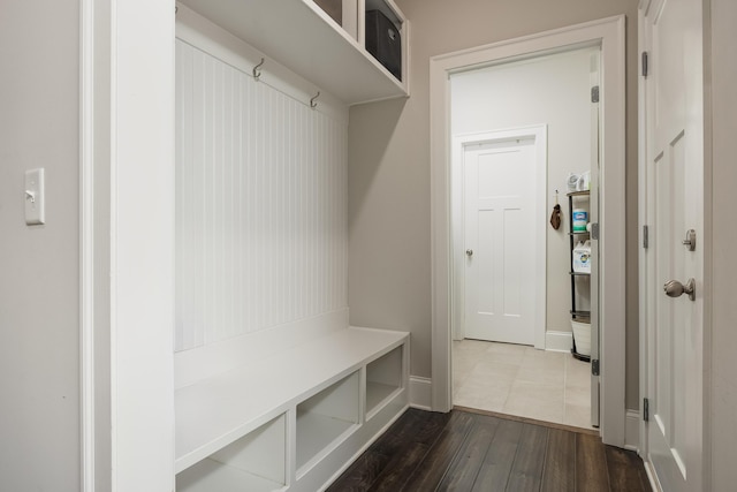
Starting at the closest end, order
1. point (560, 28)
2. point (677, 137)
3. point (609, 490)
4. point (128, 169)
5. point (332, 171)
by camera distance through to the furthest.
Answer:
point (128, 169) < point (677, 137) < point (609, 490) < point (560, 28) < point (332, 171)

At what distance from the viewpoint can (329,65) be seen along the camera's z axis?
2.01 m

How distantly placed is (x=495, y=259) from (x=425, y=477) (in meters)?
2.68

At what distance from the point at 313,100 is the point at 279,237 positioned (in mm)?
839

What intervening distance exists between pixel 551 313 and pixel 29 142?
3877 mm

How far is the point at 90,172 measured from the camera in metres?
0.73

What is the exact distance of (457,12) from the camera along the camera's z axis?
2285 mm

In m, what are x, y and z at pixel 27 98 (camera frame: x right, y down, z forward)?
(-0.73, -0.32, 0.85)

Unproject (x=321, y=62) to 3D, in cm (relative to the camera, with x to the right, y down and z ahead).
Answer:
(-23, -92, 199)

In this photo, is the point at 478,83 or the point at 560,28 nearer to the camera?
the point at 560,28

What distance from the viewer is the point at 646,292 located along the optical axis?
1777mm

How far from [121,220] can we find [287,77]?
1587mm

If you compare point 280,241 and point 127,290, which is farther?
point 280,241

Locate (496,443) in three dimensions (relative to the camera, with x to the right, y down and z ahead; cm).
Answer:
(63, 97, 196)

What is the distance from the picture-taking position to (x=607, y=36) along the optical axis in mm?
1945

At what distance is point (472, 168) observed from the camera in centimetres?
406

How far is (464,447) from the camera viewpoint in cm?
192

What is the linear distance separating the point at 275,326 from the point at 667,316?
1.67 metres

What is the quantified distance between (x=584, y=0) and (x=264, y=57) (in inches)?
64.2

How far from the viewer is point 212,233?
1.67m

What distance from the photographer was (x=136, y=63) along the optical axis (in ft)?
2.46

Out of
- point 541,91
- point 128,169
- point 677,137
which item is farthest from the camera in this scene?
point 541,91
